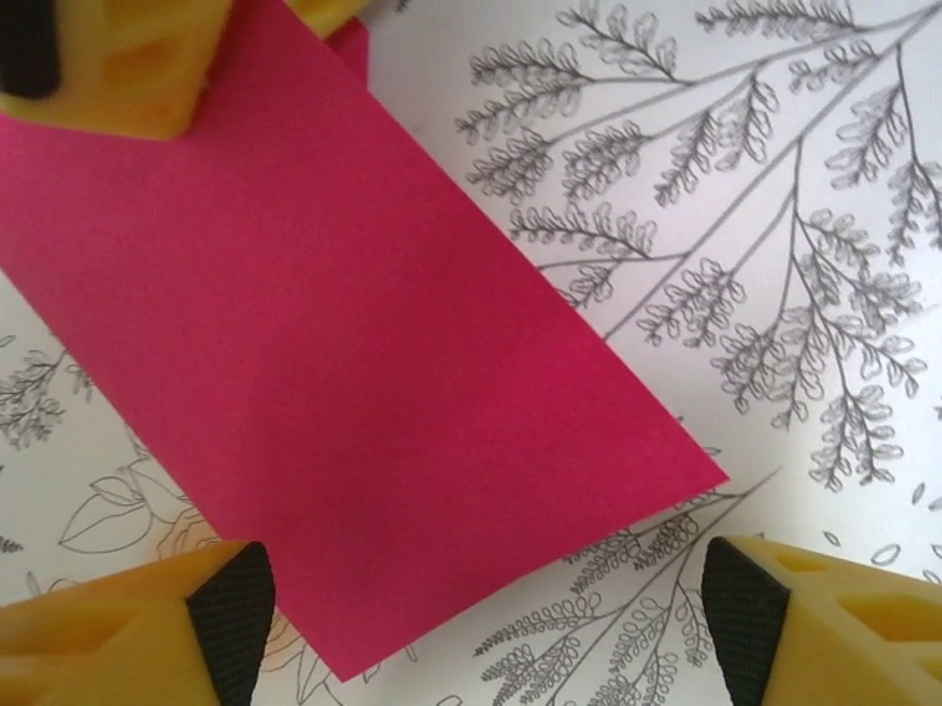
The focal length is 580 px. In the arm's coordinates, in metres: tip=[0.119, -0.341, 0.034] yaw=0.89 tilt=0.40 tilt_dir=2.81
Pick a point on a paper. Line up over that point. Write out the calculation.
Paper: at (420, 427)
Spot straight below the gripper: (498, 526)
Gap right in the image ≈ -0.015 m
Gap up in the image ≈ 0.020 m
Image right, in the arm's axes = (cos(yaw), sin(yaw)) = (cos(0.89), sin(0.89)) = (0.629, 0.777)
Image up, in the arm's axes = (-sin(yaw), cos(yaw)) = (-0.777, 0.629)
Move = gap right × image right + gap up × image up = -0.015 × (0.629, 0.777) + 0.020 × (-0.777, 0.629) = (-0.025, 0.001) m
Goal = tip + move = (0.119, -0.341) + (-0.025, 0.001) = (0.094, -0.340) m
Length of the move = √((-0.025)² + 0.001²) = 0.025 m
Lined up already (within 0.02 m)? 0.025 ≥ 0.02, so no
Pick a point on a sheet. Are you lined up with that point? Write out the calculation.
Sheet: at (810, 50)
Spot straight below the gripper: (498, 526)
Gap right in the image ≈ 0.054 m
Gap up in the image ≈ 0.085 m
Image right, in the arm's axes = (cos(yaw), sin(yaw)) = (cos(0.89), sin(0.89)) = (0.629, 0.777)
Image up, in the arm's axes = (-sin(yaw), cos(yaw)) = (-0.777, 0.629)
Move = gap right × image right + gap up × image up = 0.054 × (0.629, 0.777) + 0.085 × (-0.777, 0.629) = (-0.032, 0.095) m
Goal = tip + move = (0.119, -0.341) + (-0.032, 0.095) = (0.087, -0.246) m
Length of the move = √((-0.032)² + 0.095²) = 0.100 m
Lined up (within 0.02 m)? 0.100 ≥ 0.02, so no
